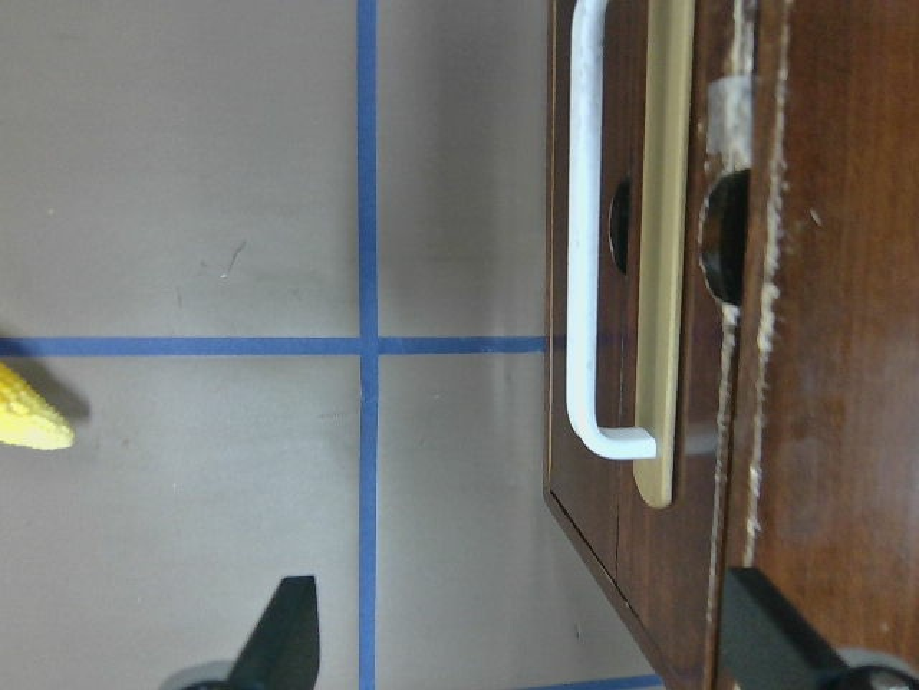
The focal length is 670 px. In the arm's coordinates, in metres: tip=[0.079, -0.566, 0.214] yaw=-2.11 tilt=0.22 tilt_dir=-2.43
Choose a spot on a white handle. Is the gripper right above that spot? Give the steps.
White handle: pixel (580, 245)
Going straight down, the gripper lands at: (401, 375)
Error right in the image ≈ 0.046 m
Error up in the image ≈ 0.079 m
Image right, in the arm's axes = (cos(yaw), sin(yaw)) = (cos(-2.11), sin(-2.11)) = (-0.513, -0.858)
Image up, in the arm's axes = (-sin(yaw), cos(yaw)) = (0.858, -0.513)
Move = error right · image right + error up · image up = 0.046 · (-0.513, -0.858) + 0.079 · (0.858, -0.513) = (0.044, -0.080) m
New position = tip + move = (0.079, -0.566) + (0.044, -0.080) = (0.123, -0.646) m
Distance to move = √(0.044² + (-0.080)²) = 0.091 m
Lined up (within 0.02 m)? 0.091 ≥ 0.02, so no
